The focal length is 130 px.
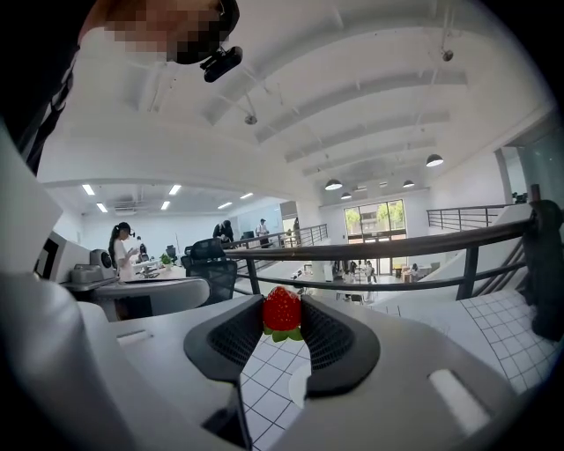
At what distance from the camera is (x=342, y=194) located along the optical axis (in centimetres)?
598.7

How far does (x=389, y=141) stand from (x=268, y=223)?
569.0 centimetres

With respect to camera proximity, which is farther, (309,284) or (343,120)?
(343,120)

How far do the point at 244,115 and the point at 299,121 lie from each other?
126.5 centimetres

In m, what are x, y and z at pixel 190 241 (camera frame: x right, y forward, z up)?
(-4.633, 5.927, -0.657)

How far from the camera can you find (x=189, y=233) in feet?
19.407

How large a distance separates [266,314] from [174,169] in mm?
2666

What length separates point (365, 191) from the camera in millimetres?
5521

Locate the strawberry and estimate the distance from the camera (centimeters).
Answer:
[283, 308], 8.8 centimeters

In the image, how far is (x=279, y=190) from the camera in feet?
13.719

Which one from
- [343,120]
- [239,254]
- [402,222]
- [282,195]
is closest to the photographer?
[239,254]

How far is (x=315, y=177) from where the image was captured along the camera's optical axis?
5883mm

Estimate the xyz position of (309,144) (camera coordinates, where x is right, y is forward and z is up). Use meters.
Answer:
(0.901, 3.968, 2.802)

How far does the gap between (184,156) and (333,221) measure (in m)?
6.370

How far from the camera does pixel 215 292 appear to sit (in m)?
0.943

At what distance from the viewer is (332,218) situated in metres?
6.474

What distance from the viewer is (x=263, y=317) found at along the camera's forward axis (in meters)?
0.094

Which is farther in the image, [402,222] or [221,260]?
[402,222]
